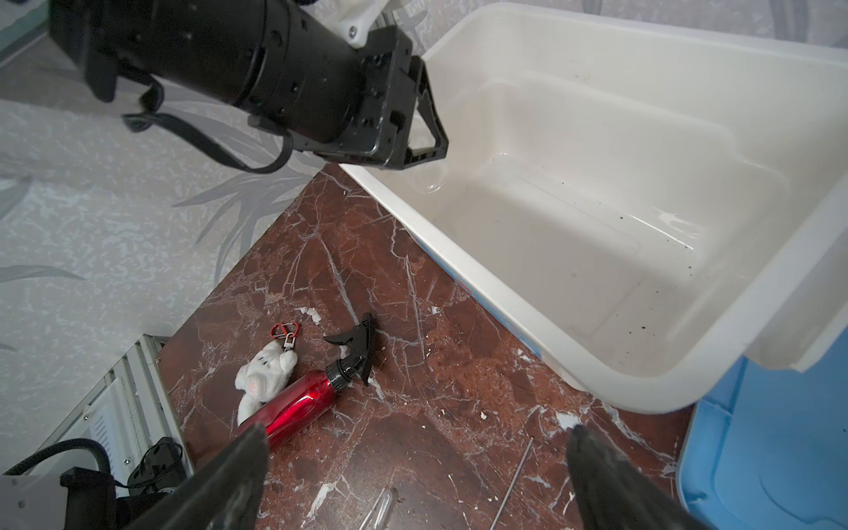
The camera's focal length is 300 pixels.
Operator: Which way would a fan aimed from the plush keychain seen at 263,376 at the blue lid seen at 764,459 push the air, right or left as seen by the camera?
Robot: Right.
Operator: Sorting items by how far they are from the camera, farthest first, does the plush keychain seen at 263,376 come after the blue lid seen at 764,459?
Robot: No.
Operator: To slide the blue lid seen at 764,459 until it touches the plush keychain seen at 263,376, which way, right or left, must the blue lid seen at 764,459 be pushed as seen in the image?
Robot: Left.
